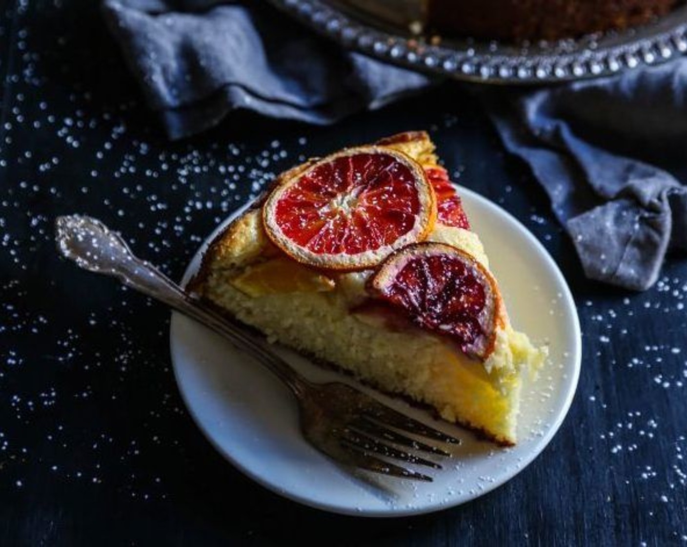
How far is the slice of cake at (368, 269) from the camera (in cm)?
50.8
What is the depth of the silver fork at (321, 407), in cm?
50.9
